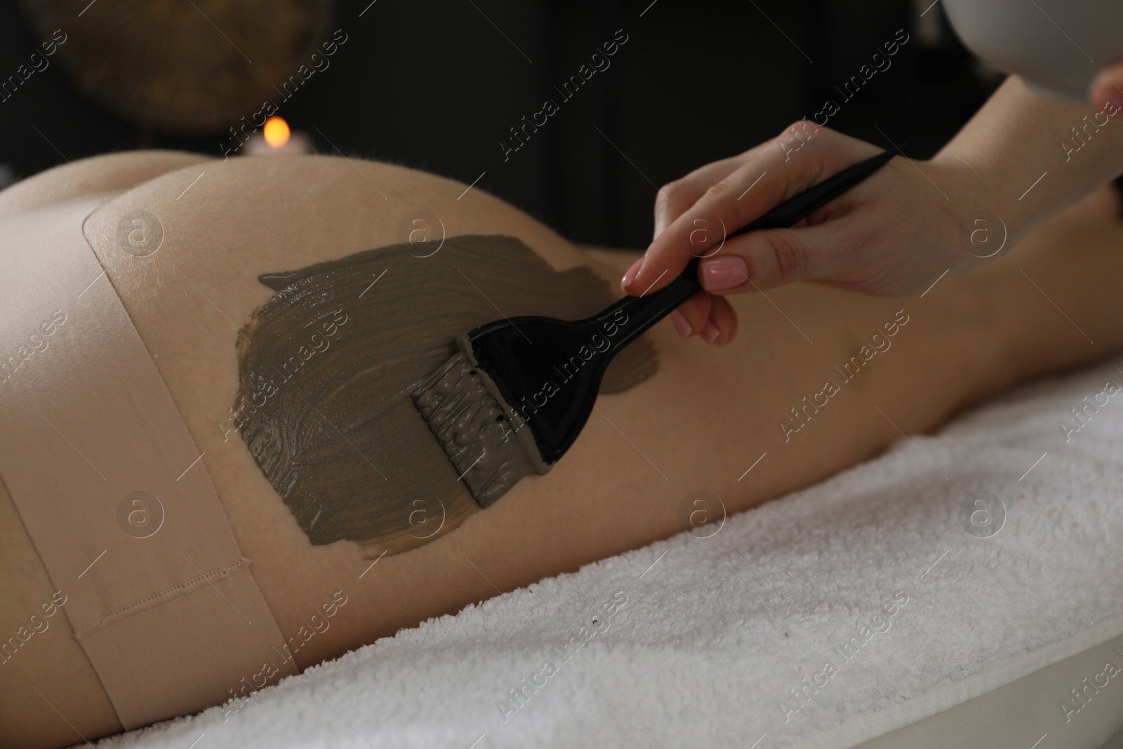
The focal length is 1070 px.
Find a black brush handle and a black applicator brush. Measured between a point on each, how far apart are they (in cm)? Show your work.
Black brush handle: pixel (771, 220), depth ≈ 40.3 cm
Black applicator brush: pixel (557, 370), depth ≈ 37.9 cm
Offset across the image ≈ 9.9 cm
Depth offset = 40.3 − 37.9 = 2.4 cm
Total distance = √(offset across the image² + depth offset²) = √(9.9² + 2.4²) = 10.2 cm
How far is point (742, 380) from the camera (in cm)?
44.7
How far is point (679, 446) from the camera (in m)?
0.417
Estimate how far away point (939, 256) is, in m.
0.443
